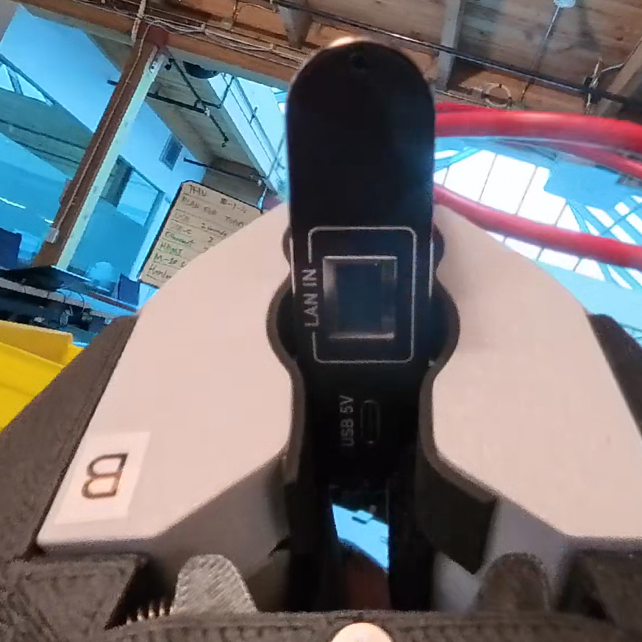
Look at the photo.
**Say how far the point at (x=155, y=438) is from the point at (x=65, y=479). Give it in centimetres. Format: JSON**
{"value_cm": 1.1}

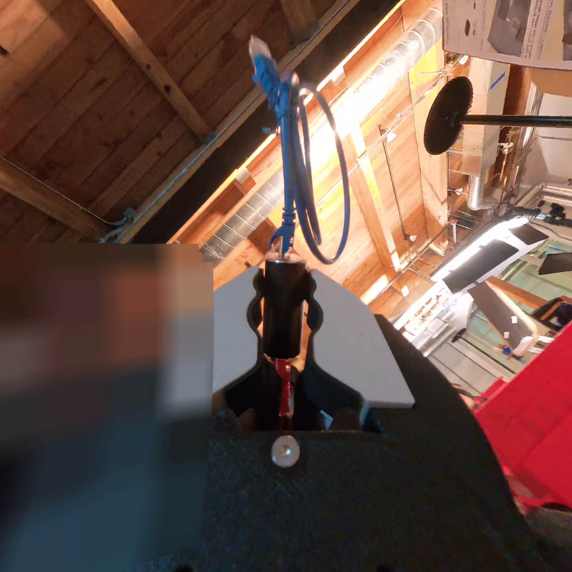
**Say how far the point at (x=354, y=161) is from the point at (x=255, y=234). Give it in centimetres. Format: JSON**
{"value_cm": 147.8}

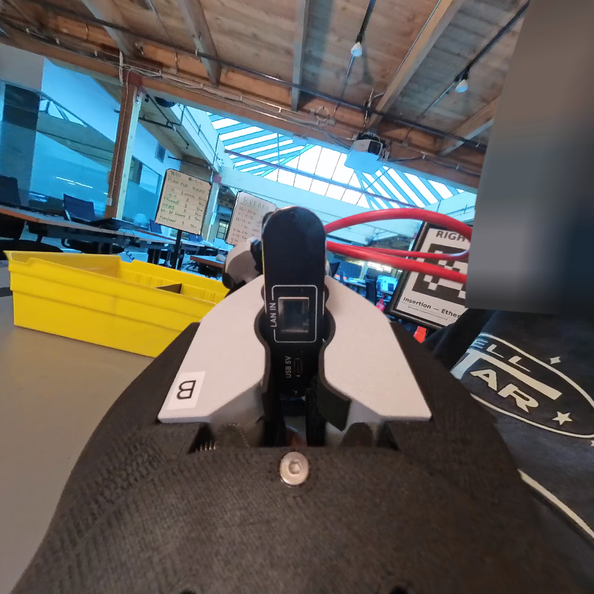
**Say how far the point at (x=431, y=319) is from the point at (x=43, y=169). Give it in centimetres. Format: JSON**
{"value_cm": 602.5}

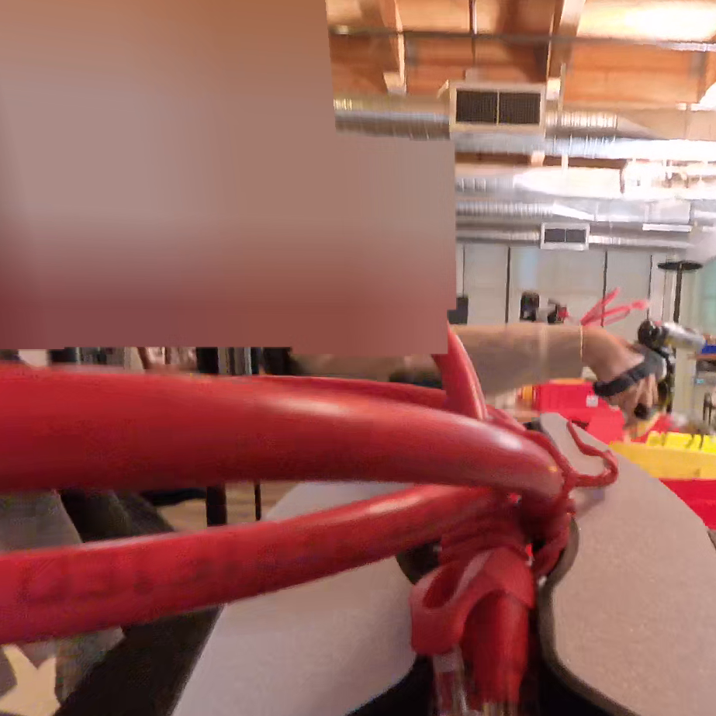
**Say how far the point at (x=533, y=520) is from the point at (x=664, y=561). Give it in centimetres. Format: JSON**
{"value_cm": 1.9}

